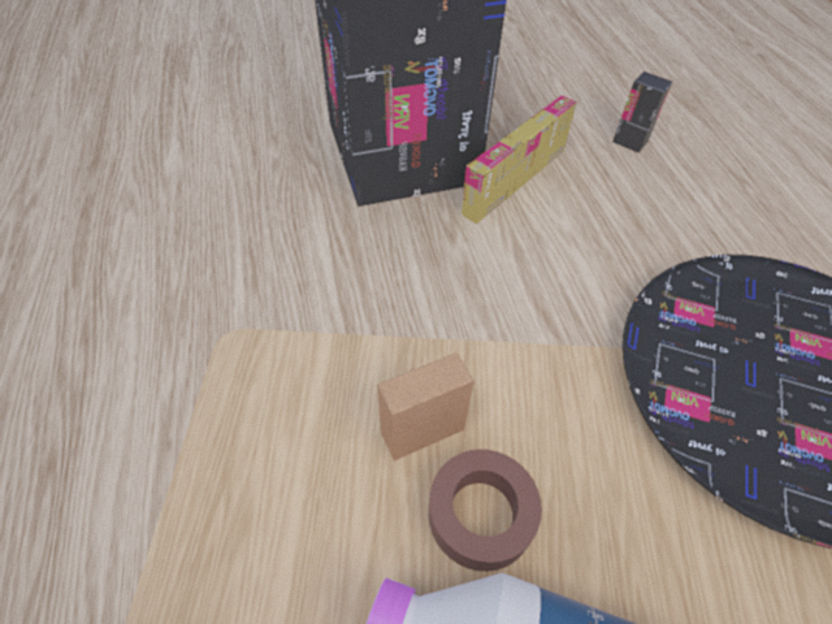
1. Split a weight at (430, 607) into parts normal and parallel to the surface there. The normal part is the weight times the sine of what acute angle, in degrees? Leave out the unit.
45
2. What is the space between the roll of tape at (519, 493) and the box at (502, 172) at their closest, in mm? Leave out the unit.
185
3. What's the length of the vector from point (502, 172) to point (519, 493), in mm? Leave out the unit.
226
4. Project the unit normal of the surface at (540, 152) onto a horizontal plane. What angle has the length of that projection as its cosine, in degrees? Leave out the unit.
0
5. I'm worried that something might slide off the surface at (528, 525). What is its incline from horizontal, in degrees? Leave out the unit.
0
